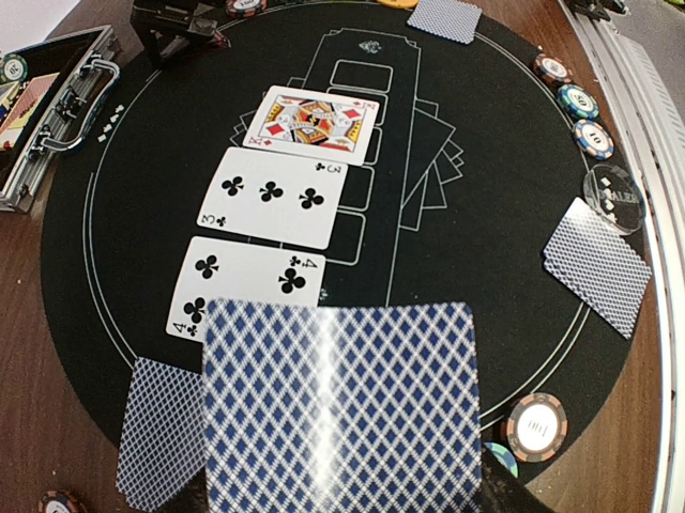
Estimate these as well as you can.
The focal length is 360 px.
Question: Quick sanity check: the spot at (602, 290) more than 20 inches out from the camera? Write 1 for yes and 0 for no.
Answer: 0

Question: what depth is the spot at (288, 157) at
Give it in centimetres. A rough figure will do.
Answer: roughly 23 centimetres

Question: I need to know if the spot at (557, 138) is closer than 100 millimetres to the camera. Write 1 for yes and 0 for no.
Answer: 0

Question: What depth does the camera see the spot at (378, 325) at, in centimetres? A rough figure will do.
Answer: roughly 7 centimetres

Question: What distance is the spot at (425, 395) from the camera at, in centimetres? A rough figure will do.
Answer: roughly 7 centimetres

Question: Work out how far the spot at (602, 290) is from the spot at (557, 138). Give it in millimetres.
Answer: roughly 126 millimetres

